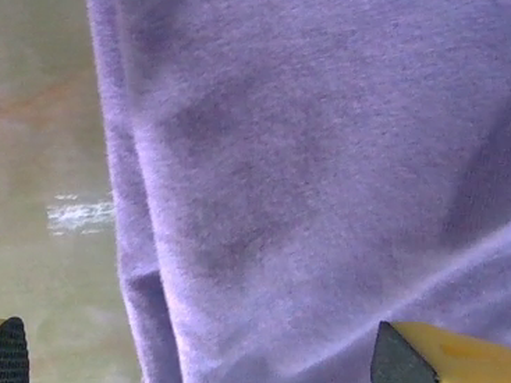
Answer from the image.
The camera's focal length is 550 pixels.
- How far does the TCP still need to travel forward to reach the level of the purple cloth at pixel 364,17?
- 25 millimeters.
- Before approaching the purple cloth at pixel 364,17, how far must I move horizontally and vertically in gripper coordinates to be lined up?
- Right 28 millimeters; up 45 millimeters.
